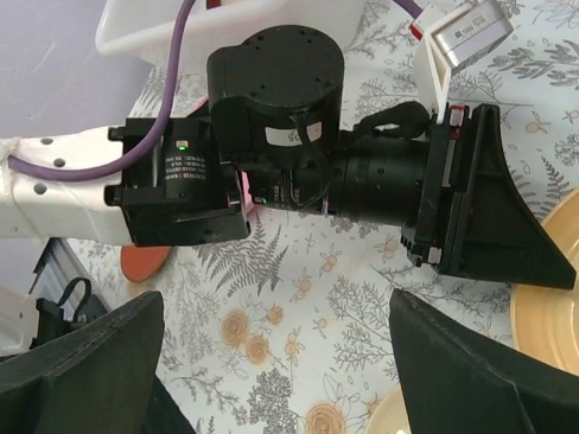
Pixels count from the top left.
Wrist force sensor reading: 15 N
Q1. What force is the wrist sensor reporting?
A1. 15 N

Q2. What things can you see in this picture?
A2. A black and white robot arm with a gripper, a purple cable, a white bin, yellow dishes, a round reddish-orange object and a cloth with a plant pattern are in view.

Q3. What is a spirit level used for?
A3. A spirit level is used to check whether a surface is perfectly horizontal or vertical.

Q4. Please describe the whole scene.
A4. A black and white robot arm with a purple cable reaches across a pale cloth printed with ferns and flowers, its dark gripper near a yellow dish on the right. A white bin sits at the top, and a round reddish-orange object lies on the left. Two dark fingers of the gripper that goes with the camera show at the bottom corners.

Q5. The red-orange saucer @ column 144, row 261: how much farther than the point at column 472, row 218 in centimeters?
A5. 34.1 cm

